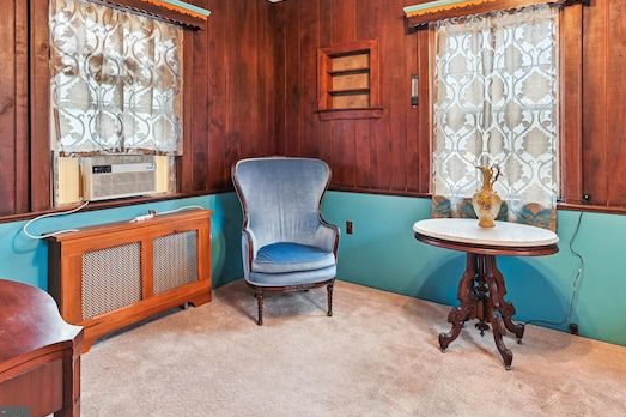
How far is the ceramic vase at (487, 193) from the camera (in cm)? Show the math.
Edges: (485, 165), (488, 228)
True size ≈ 37.4 cm
Apparent size = √((488 - 485)² + (228 - 165)²) = 63 px
Focal length ≈ 400 px
Depth = focal length · true size / apparent size = 400 · 37.4 / 63 = 237.5 cm
